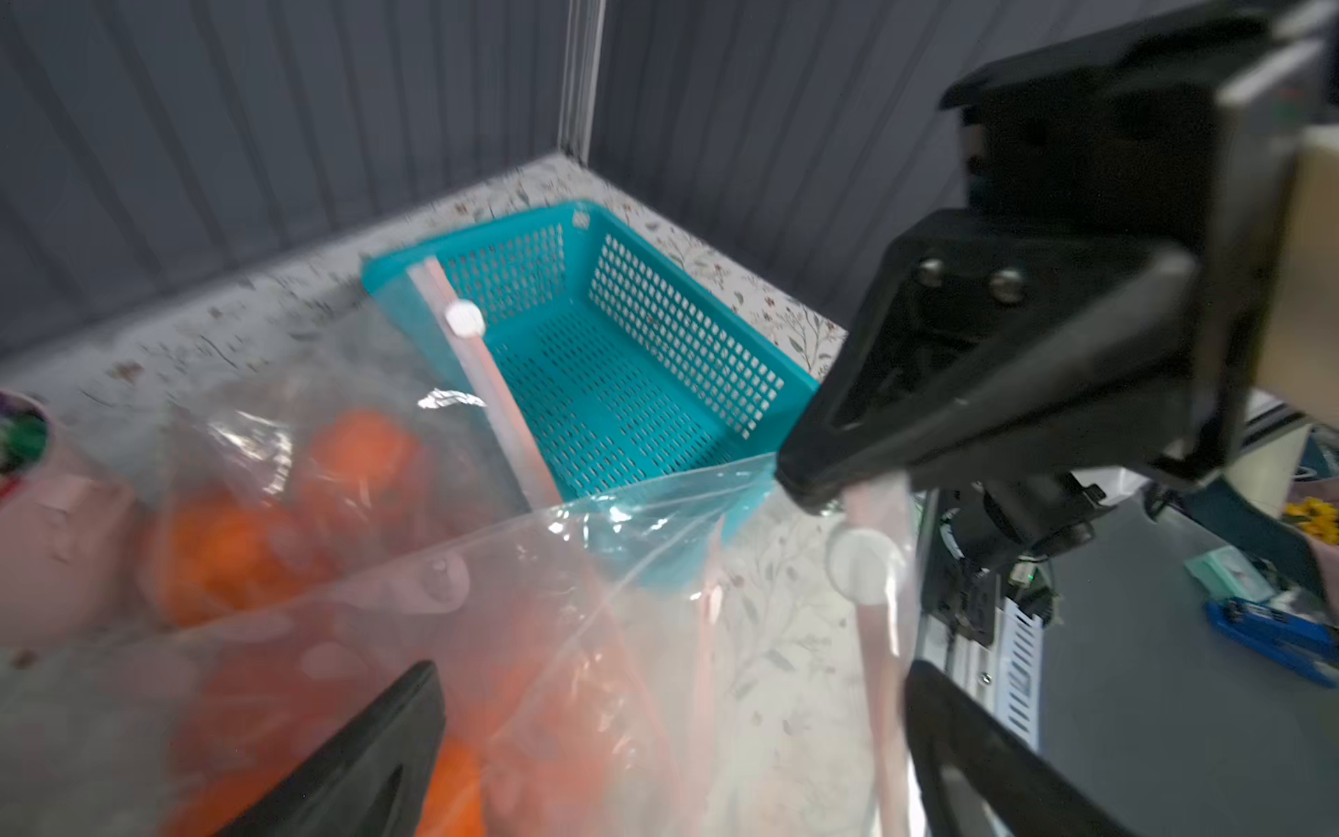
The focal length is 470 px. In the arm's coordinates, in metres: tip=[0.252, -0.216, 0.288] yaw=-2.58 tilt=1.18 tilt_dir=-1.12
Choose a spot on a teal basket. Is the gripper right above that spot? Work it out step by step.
Teal basket: pixel (648, 385)
Spot straight below the gripper: (561, 792)
Offset right in the image ≈ 0.048 m
Offset up in the image ≈ 0.342 m
Image right, in the arm's axes = (cos(yaw), sin(yaw)) = (cos(-2.58), sin(-2.58)) = (-0.846, -0.533)
Image up, in the arm's axes = (-sin(yaw), cos(yaw)) = (0.533, -0.846)
Move = offset right × image right + offset up × image up = 0.048 × (-0.846, -0.533) + 0.342 × (0.533, -0.846) = (0.142, -0.315) m
New position = tip + move = (0.252, -0.216) + (0.142, -0.315) = (0.394, -0.531) m
Distance to move = √(0.142² + (-0.315)²) = 0.346 m
Lined up (within 0.02 m)? 0.346 ≥ 0.02, so no
